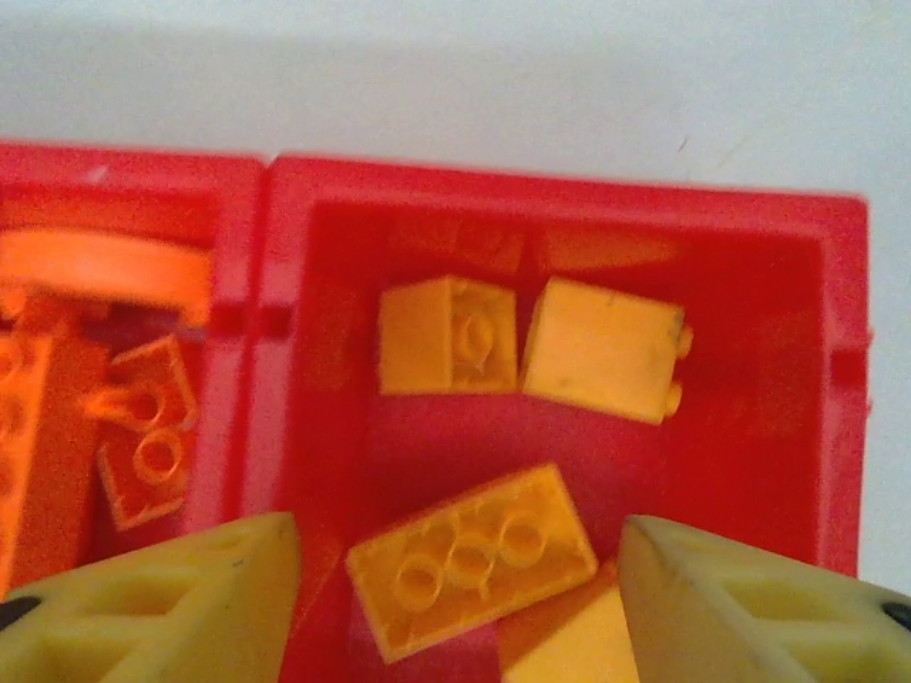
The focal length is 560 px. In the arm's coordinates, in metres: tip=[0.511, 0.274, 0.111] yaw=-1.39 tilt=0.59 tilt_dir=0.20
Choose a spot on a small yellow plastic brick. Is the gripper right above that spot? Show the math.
Small yellow plastic brick: pixel (501, 548)
Going straight down, the gripper lands at: (462, 484)
Gap right in the image ≈ 0.010 m
Gap up in the image ≈ -0.017 m
Image right, in the arm's axes = (cos(yaw), sin(yaw)) = (cos(-1.39), sin(-1.39)) = (0.180, -0.984)
Image up, in the arm's axes = (-sin(yaw), cos(yaw)) = (0.984, 0.180)
Move = gap right * image right + gap up * image up = 0.010 * (0.180, -0.984) + (-0.017) * (0.984, 0.180) = (-0.015, -0.013) m
New position = tip + move = (0.511, 0.274) + (-0.015, -0.013) = (0.496, 0.261) m
Length of the move = sqrt((-0.015)^2 + (-0.013)^2) = 0.01985 m
Lined up (within 0.02 m)? 0.01985 < 0.02, so yes
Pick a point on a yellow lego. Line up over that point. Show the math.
Yellow lego: pixel (447, 327)
Going straight down, the gripper lands at: (462, 484)
Gap right in the image ≈ -0.005 m
Gap up in the image ≈ 0.044 m
Image right, in the arm's axes = (cos(yaw), sin(yaw)) = (cos(-1.39), sin(-1.39)) = (0.180, -0.984)
Image up, in the arm's axes = (-sin(yaw), cos(yaw)) = (0.984, 0.180)
Move = gap right * image right + gap up * image up = -0.005 * (0.180, -0.984) + 0.044 * (0.984, 0.180) = (0.042, 0.013) m
New position = tip + move = (0.511, 0.274) + (0.042, 0.013) = (0.553, 0.287) m
Length of the move = sqrt(0.042^2 + 0.013^2) = 0.044 m
Lined up to begin with (within 0.02 m)? 0.044 >= 0.02, so no
